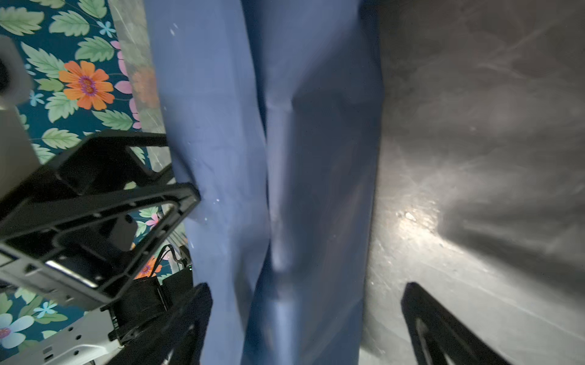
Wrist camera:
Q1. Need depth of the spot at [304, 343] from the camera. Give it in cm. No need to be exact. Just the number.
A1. 10

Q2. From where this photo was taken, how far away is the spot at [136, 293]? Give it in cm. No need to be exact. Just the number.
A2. 37

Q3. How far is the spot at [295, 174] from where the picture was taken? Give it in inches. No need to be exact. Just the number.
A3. 3

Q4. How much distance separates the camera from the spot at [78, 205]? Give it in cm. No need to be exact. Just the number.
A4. 11

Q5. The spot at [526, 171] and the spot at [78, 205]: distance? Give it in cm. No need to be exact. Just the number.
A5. 22

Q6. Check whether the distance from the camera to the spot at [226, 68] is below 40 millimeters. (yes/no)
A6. no

